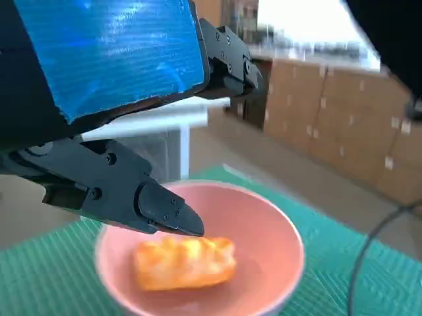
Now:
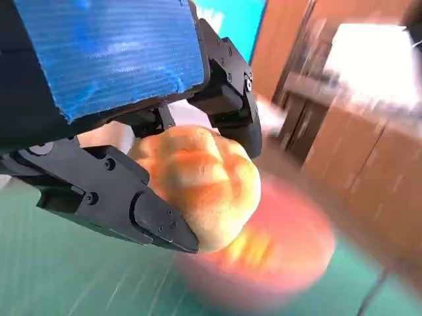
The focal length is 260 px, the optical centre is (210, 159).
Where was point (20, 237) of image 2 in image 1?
out of view
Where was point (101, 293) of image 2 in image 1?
out of view
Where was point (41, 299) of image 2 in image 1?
out of view
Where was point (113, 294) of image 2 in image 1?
out of view
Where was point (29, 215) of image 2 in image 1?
out of view
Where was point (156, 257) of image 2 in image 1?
hidden
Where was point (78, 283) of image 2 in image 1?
out of view
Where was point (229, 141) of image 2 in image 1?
moved
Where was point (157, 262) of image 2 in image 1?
hidden
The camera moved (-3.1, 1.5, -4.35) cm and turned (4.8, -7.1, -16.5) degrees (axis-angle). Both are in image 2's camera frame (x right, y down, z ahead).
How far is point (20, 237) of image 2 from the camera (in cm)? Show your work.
Match in image 1: out of view, so can't triangulate
Depth ≈ 32.2 cm
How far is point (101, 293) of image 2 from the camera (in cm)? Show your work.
Match in image 1: out of view, so can't triangulate
Depth ≈ 28.4 cm
